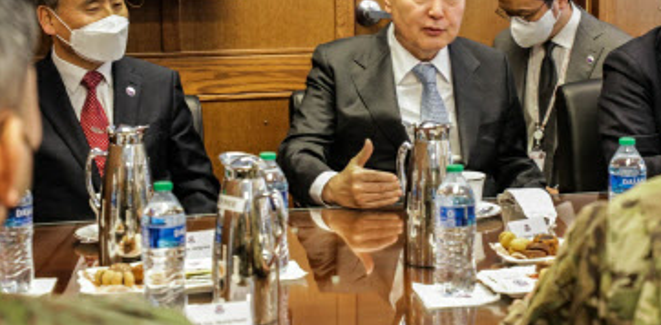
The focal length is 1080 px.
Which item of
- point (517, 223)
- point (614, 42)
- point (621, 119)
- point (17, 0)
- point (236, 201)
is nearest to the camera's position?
point (17, 0)

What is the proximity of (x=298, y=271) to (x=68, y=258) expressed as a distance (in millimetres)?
510

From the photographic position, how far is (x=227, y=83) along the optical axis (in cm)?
463

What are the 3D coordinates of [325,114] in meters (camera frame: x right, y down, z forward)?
(-0.01, -0.14, 3.20)

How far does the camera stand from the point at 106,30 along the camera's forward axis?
3010 mm

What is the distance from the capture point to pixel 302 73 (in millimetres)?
4694

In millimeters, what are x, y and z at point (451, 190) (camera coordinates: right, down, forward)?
(223, 52, 1979)

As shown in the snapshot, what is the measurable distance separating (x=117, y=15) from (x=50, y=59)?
23 centimetres

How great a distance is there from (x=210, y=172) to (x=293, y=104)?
391mm

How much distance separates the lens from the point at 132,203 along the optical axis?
2.18 m

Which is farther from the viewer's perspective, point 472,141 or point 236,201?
point 472,141

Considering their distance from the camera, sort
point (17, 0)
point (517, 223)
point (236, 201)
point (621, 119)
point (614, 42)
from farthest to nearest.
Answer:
point (614, 42) > point (621, 119) > point (517, 223) > point (236, 201) > point (17, 0)

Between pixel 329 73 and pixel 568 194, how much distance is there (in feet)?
2.64

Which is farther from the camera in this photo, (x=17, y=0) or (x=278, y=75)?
(x=278, y=75)

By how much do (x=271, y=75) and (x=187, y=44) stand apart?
0.38 m

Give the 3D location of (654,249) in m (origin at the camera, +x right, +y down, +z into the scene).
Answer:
(0.35, 0.09, 1.16)

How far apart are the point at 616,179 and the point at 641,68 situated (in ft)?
2.48

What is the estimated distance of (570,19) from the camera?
4.24m

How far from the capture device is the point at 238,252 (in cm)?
174

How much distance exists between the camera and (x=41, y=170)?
2869mm

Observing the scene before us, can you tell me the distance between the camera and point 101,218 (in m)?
2.17

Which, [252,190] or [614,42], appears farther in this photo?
[614,42]

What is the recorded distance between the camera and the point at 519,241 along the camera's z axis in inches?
83.7
